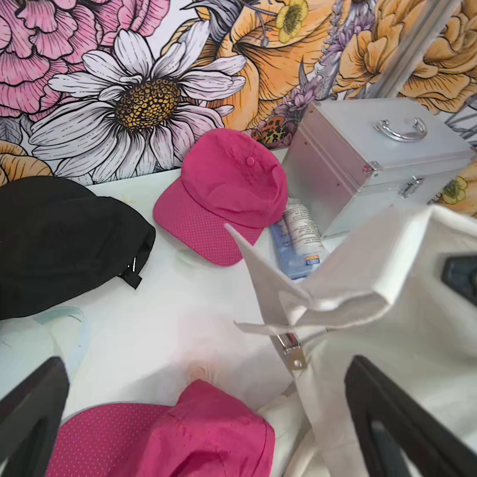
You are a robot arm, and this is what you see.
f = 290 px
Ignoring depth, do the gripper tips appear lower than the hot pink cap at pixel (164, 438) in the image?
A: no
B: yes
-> A
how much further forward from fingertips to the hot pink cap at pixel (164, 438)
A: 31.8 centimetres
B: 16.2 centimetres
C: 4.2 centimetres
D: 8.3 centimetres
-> D
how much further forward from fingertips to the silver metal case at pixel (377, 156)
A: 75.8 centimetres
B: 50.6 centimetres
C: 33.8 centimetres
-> C
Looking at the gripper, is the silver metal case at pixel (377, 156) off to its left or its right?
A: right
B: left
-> A
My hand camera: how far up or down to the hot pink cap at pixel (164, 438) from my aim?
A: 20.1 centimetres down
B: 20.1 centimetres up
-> A
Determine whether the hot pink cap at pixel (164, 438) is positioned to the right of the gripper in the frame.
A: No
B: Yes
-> A
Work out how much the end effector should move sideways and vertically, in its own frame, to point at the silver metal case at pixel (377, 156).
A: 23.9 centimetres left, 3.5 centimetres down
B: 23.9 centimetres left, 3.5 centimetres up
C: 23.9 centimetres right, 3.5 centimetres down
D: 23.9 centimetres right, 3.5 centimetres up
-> C
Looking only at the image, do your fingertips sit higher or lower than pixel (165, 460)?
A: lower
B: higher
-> B
